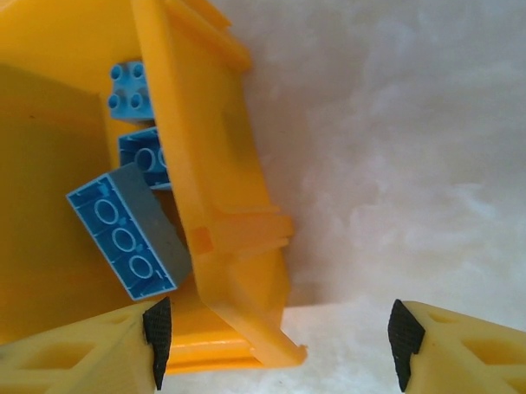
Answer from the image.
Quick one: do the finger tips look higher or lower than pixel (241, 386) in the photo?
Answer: higher
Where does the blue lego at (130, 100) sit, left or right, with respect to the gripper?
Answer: left
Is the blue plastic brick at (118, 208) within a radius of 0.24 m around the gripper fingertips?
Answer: yes
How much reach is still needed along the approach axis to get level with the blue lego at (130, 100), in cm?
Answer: 11 cm
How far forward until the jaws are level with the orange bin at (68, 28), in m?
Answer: 0.11 m
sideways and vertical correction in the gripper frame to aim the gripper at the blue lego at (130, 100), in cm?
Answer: left: 8 cm / up: 4 cm
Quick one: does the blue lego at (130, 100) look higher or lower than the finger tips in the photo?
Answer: higher
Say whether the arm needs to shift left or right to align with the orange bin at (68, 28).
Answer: left
